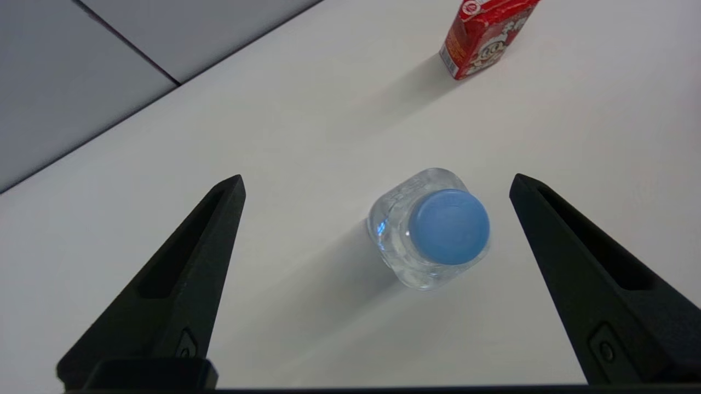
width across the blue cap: 33 mm
